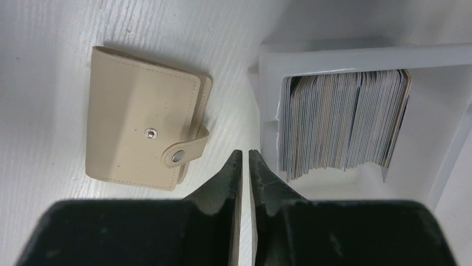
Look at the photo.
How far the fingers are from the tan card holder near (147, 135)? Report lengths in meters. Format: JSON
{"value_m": 0.083}
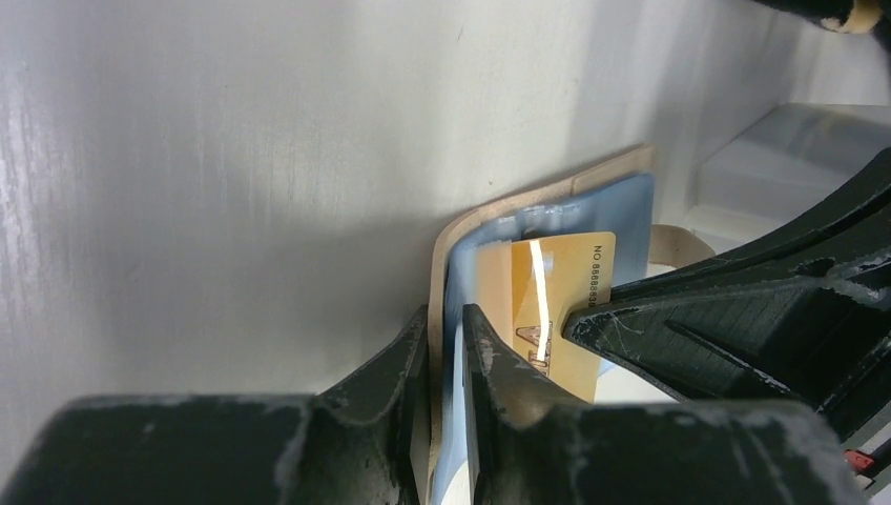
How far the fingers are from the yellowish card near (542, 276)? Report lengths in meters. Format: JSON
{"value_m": 0.040}
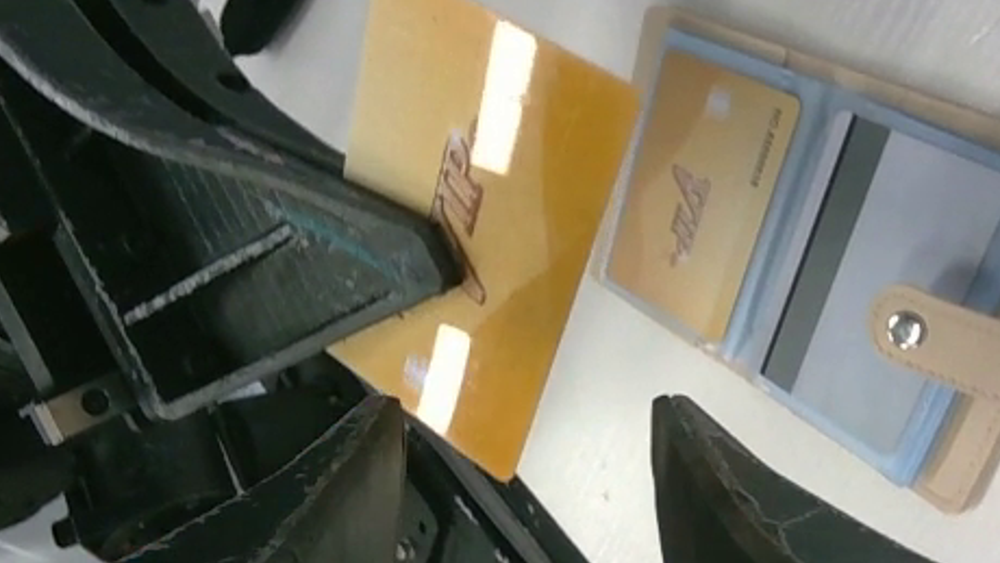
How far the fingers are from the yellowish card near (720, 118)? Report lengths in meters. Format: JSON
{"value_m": 0.176}
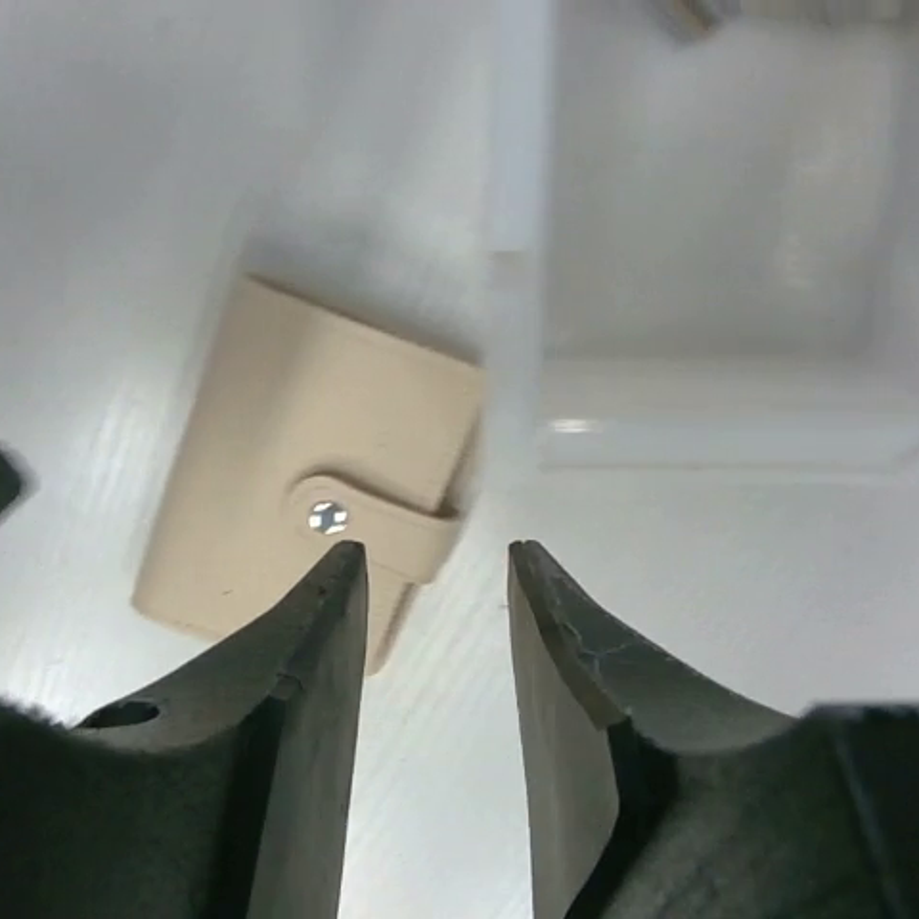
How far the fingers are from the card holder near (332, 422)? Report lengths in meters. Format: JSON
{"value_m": 0.096}
